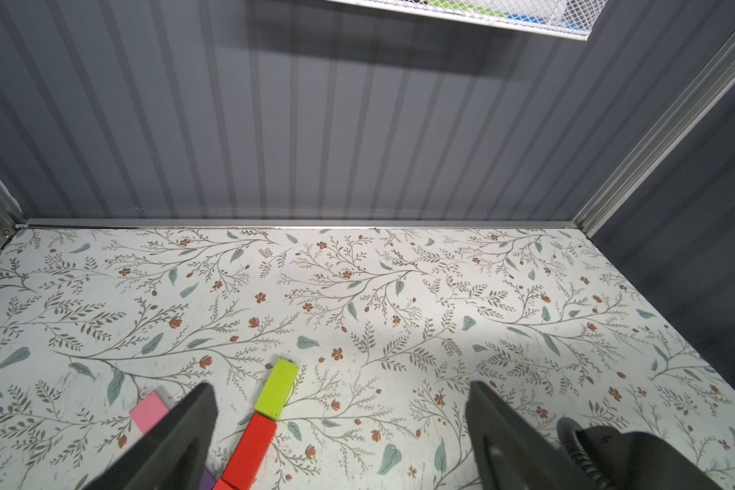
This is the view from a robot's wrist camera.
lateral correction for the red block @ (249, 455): 9.3 centimeters left
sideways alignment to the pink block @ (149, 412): 20.7 centimeters left
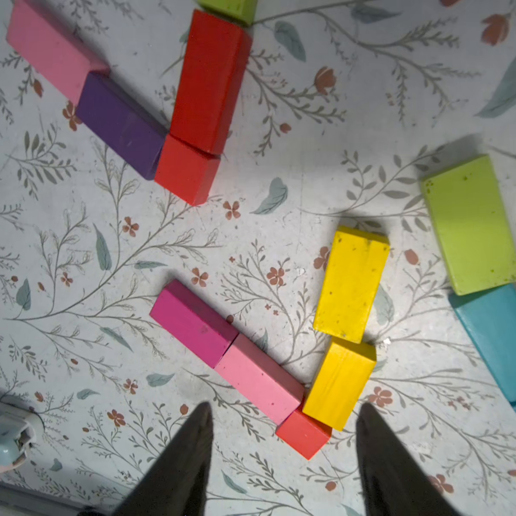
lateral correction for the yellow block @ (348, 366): 3.6 centimeters right
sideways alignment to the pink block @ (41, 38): 14.9 centimeters left
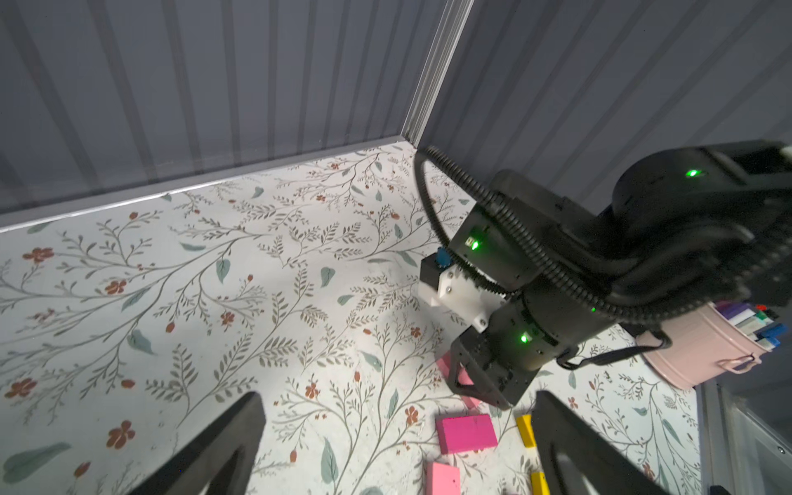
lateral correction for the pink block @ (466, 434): 7.2 centimeters right
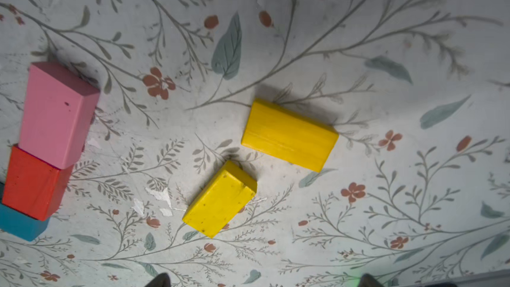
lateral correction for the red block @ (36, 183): 17.2 centimeters left
